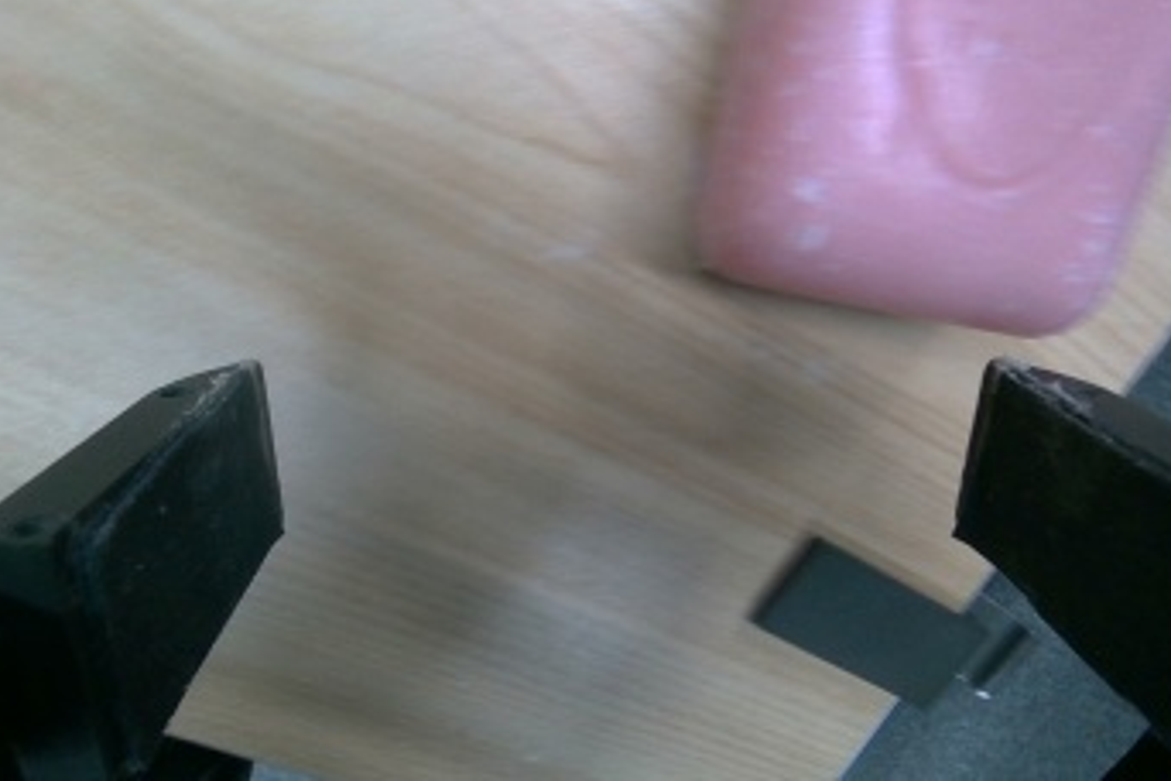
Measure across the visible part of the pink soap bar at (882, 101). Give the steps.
Actual span ~ 5.1 cm
Edge pixels: (732, 73), (1155, 154)
Span in pixels = sqrt((1155 - 732)**2 + (154 - 73)**2) = 431 px
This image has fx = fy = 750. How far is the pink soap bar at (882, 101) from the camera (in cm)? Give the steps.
Distance from the camera = focal length * actual span / span in pixels = 750 * 5.1 / 431 = 8.9 cm
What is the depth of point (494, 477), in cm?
12.2
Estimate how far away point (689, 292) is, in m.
0.12
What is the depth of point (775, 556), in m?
0.13
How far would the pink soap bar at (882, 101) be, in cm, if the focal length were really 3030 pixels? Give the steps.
Distance from the camera = focal length * actual span / span in pixels = 3030 * 5.1 / 431 = 35.9 cm
